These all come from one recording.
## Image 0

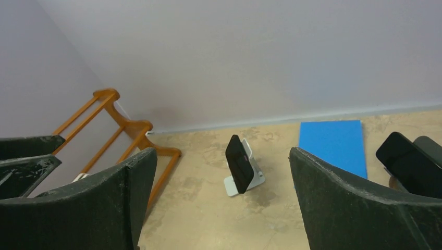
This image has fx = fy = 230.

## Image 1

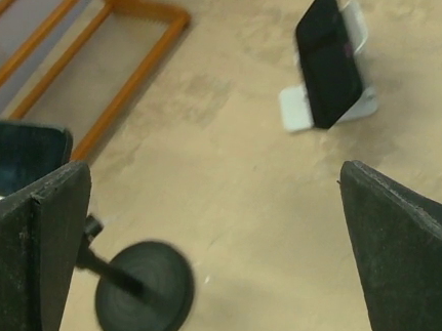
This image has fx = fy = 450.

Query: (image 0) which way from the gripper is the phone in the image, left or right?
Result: right
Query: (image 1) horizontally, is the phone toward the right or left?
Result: left
